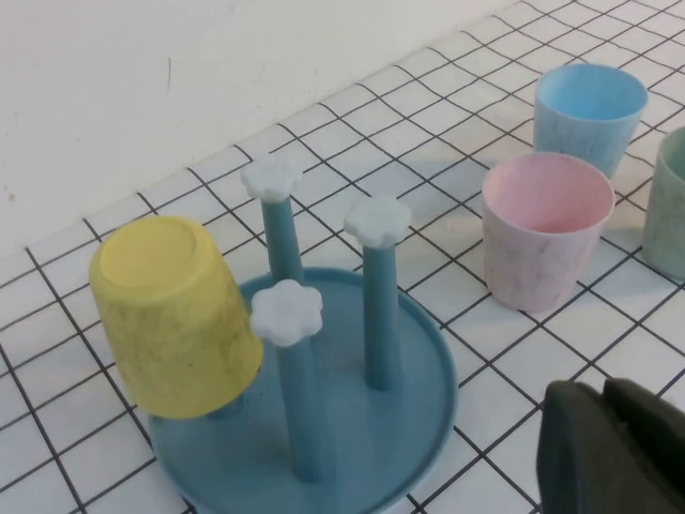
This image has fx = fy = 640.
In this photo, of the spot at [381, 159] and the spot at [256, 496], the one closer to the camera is the spot at [256, 496].
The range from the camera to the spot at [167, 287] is 30.0 cm.
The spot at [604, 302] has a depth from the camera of 44.9 cm.
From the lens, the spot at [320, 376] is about 41.9 cm away.
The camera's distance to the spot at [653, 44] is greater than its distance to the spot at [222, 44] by 14.4 cm.
